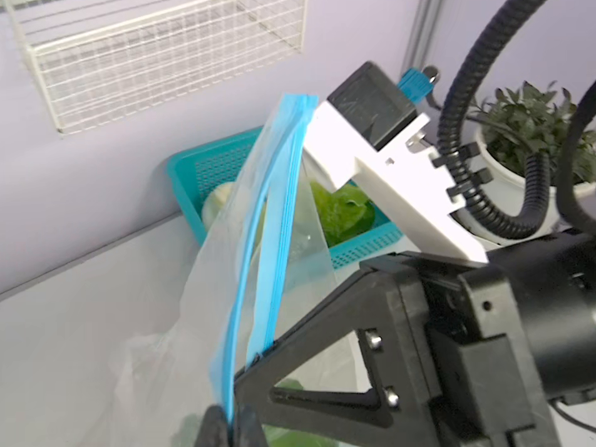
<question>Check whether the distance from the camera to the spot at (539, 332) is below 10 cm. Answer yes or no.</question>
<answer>No.</answer>
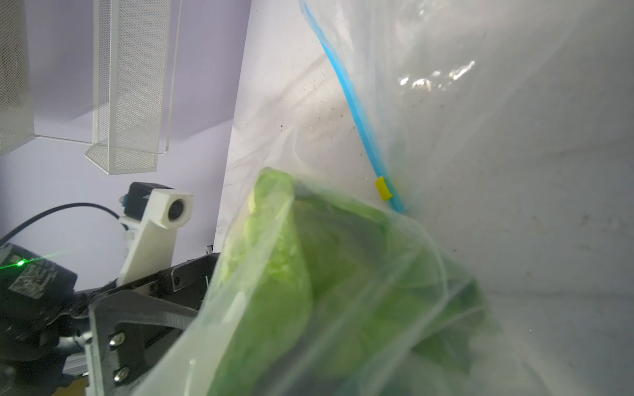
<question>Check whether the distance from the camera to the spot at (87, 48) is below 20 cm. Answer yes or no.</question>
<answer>No.</answer>
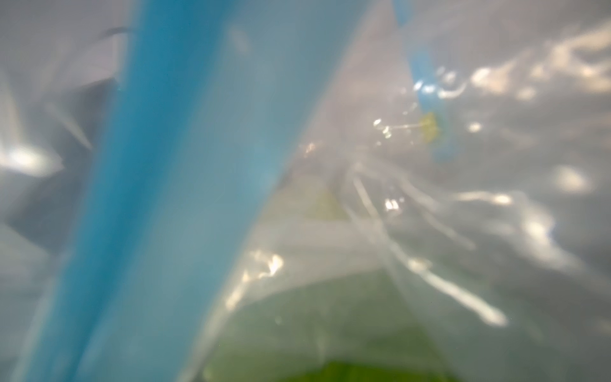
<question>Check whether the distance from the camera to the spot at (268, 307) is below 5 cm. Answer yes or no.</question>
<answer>No.</answer>
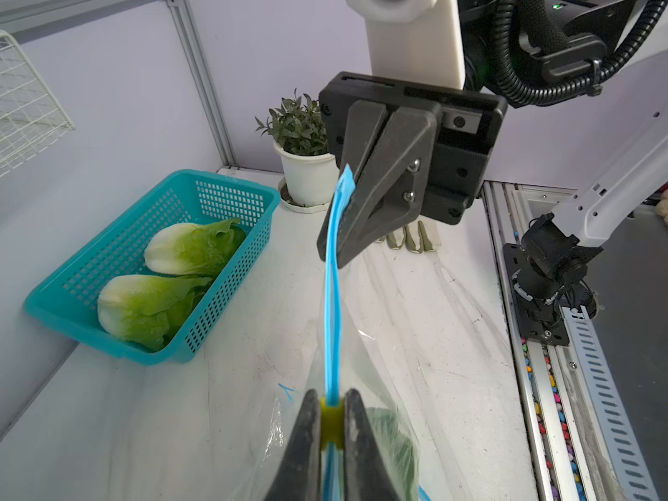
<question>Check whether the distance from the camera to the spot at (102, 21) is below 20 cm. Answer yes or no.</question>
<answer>No.</answer>
